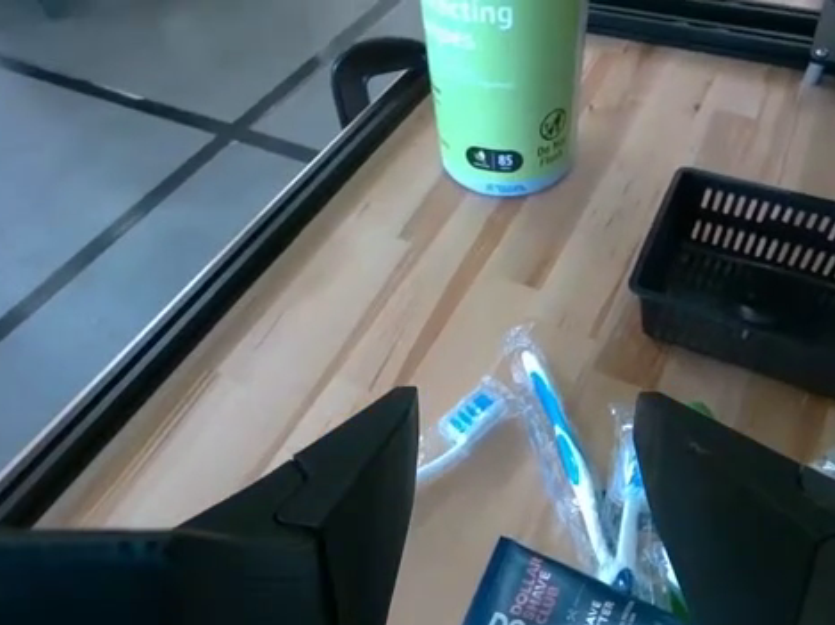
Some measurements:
<question>Please find the distance between the dark blue tube at [570, 606] and the gripper's fingertips. Answer in cm. Reply in plain English.</question>
<answer>15.0 cm, roughly.</answer>
